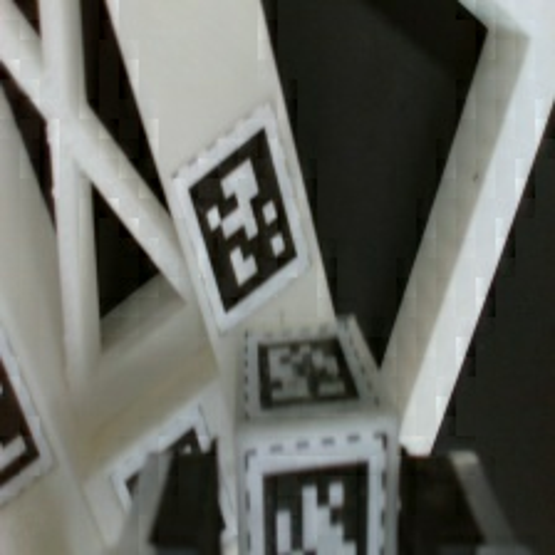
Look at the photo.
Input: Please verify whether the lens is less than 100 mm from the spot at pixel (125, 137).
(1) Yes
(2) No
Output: 2
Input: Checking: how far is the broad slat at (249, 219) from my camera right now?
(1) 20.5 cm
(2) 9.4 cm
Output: 2
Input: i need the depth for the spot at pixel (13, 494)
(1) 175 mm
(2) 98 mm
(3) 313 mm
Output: 2
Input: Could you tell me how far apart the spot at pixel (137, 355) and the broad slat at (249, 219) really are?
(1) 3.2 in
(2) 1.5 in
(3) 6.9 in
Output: 2
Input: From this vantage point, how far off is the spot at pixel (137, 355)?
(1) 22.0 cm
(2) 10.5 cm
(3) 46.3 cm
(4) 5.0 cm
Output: 2
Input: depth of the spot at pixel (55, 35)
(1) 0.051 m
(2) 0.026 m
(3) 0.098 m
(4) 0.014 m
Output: 3
